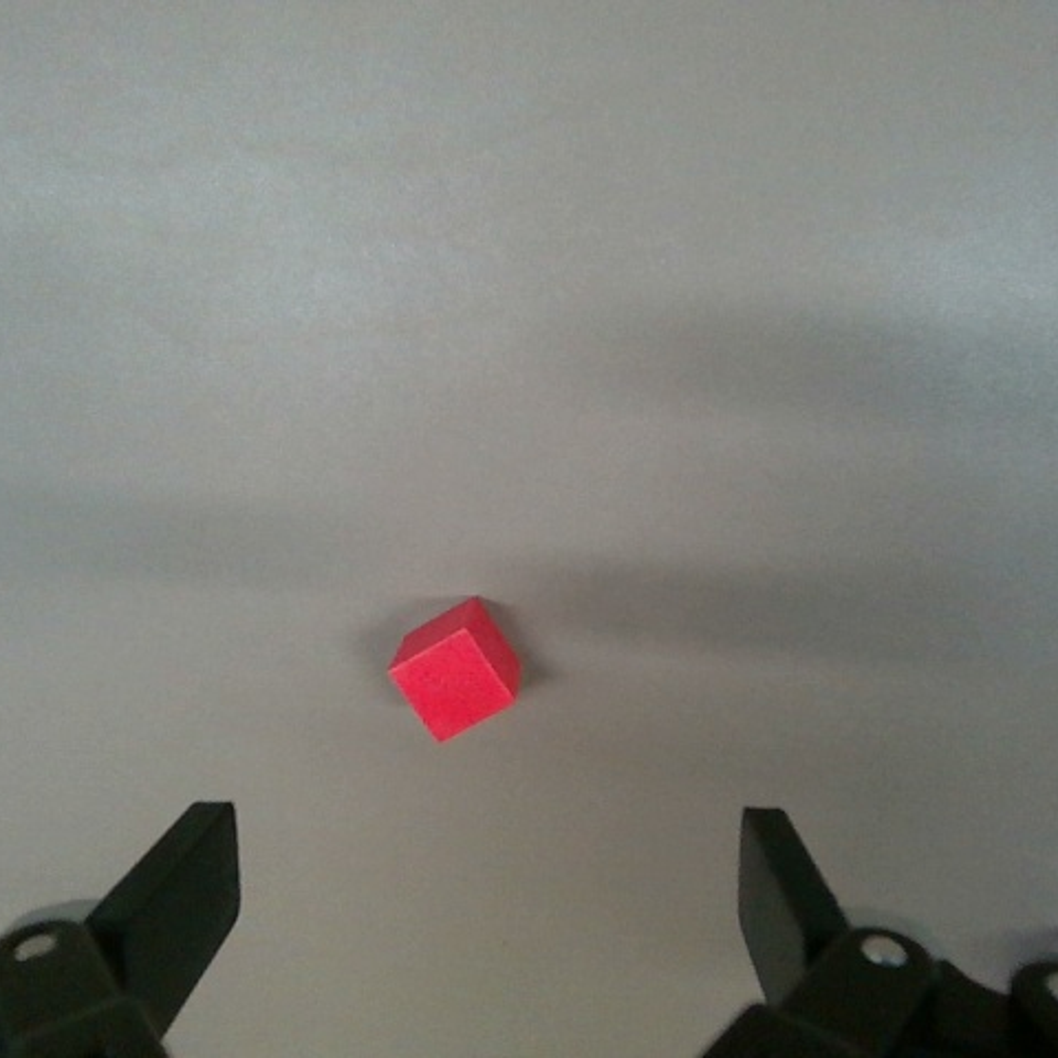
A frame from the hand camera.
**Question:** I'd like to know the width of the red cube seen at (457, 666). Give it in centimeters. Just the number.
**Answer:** 4.1

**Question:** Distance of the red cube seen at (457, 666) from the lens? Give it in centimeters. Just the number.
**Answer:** 30.4

